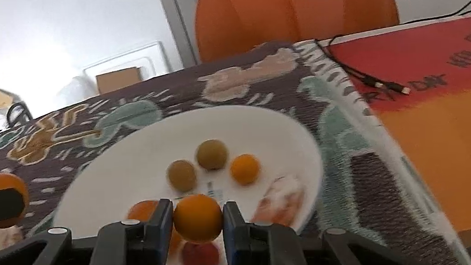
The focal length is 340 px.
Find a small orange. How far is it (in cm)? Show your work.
Position in the image: (198, 219)
Opposite edges: (195, 194), (199, 243)
Size in the image = sqrt((199 - 195)^2 + (243 - 194)^2) = 49 px
Actual size ≈ 1.9 cm
Depth = focal length * actual size / size in the image = 340 * 1.9 / 49 = 13.2 cm
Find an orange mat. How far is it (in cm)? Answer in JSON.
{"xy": [463, 109], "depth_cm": 26.4}
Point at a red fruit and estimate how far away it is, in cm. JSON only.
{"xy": [200, 258], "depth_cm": 19.6}
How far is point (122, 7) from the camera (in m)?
1.66
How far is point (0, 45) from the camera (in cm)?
173.4
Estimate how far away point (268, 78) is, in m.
0.42
